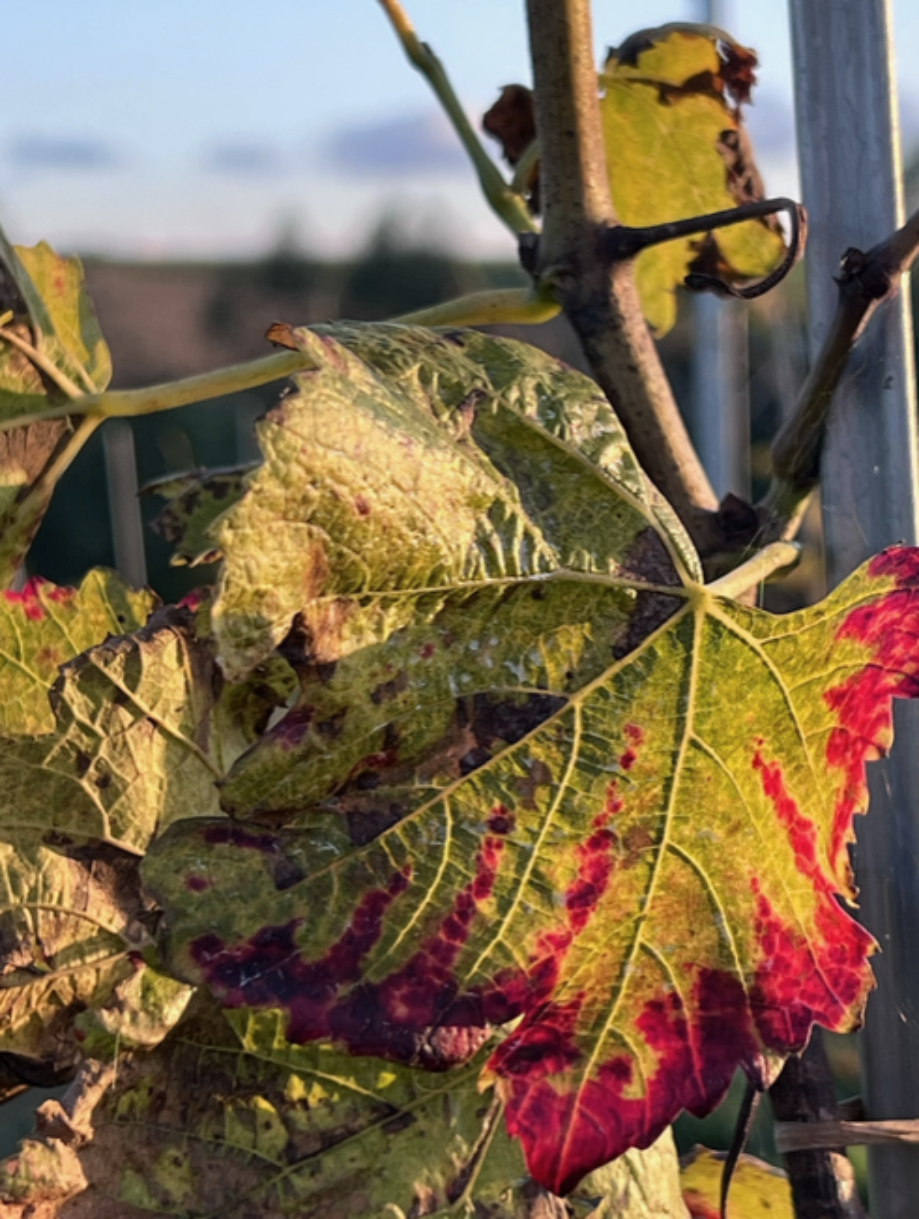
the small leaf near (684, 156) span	0.055 m
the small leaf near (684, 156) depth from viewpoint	0.344 m
